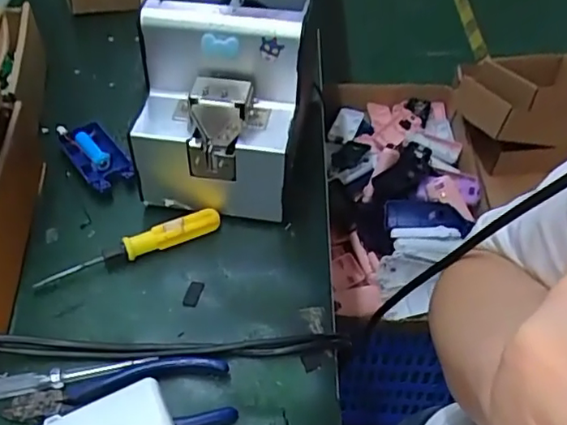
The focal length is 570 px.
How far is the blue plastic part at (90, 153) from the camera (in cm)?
53.9
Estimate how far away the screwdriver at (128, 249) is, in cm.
46.6
